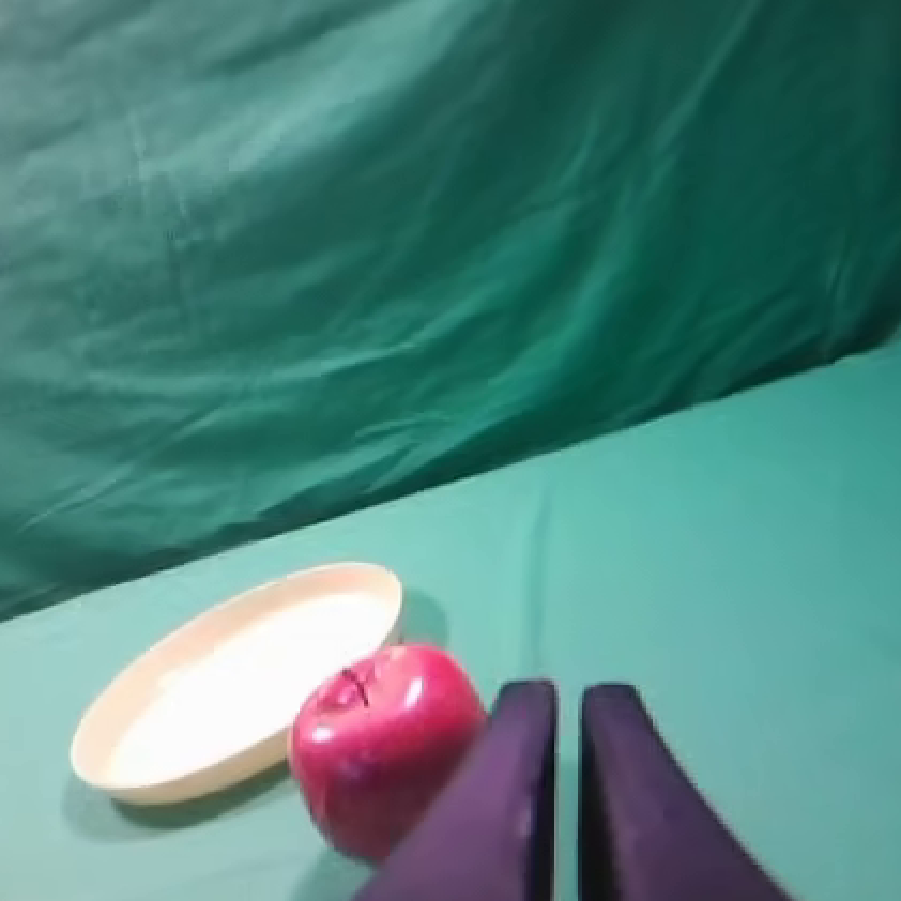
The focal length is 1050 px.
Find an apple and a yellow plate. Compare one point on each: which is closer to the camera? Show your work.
Apple: pixel (382, 735), depth ≈ 37.9 cm
Yellow plate: pixel (191, 720), depth ≈ 57.8 cm
Compare the depths: 37.9 < 57.8
Closer: apple
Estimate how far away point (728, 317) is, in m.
0.74
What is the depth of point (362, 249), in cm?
73.8
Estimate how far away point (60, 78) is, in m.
0.71
